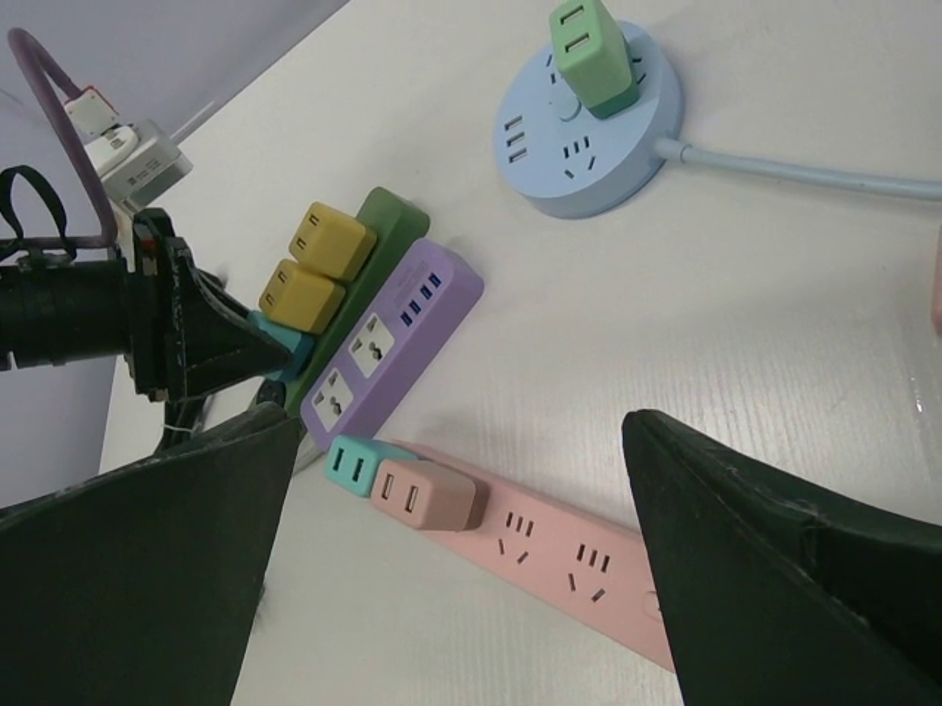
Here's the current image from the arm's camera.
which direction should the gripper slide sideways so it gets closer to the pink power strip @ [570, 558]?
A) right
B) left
A) right

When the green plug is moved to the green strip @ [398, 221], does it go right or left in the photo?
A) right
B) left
B) left

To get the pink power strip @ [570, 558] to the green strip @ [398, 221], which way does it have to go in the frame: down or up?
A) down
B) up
B) up

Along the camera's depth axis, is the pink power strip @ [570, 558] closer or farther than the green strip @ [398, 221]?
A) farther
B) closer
B) closer

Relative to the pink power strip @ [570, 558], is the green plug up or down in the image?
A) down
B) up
B) up

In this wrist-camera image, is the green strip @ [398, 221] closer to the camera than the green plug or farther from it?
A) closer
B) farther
B) farther

